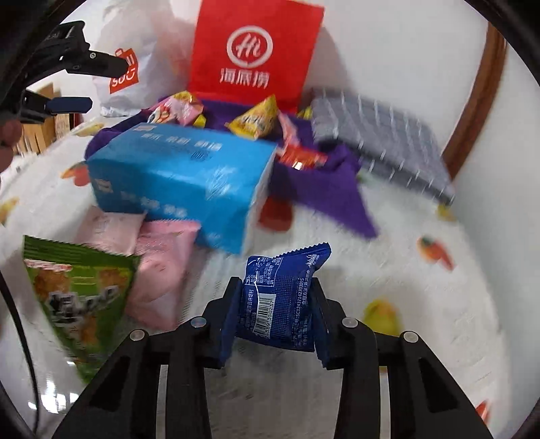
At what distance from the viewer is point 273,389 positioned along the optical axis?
91 millimetres

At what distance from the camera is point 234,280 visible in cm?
11.1

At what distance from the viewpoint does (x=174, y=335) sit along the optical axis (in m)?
0.07

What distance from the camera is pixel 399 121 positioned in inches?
14.91

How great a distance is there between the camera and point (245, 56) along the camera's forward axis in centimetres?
27.1

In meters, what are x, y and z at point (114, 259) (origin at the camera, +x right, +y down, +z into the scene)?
(-0.082, 0.015, 0.083)

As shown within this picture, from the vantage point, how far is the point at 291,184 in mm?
202

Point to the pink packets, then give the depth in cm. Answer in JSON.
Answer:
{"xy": [158, 263], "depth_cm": 11.2}

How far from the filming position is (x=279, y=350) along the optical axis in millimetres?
110

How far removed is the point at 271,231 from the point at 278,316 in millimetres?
92

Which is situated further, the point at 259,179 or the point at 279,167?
the point at 279,167

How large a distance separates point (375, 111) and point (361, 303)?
43.5 cm

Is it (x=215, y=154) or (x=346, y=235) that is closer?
(x=215, y=154)

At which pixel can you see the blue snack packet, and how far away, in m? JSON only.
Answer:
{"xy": [280, 297], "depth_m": 0.101}

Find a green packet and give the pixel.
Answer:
[77,297]

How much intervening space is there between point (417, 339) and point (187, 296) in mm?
130

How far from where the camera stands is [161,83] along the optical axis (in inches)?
11.55

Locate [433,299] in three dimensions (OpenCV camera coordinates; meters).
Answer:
(0.164, 0.072, 0.158)

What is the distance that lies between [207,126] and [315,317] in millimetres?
327
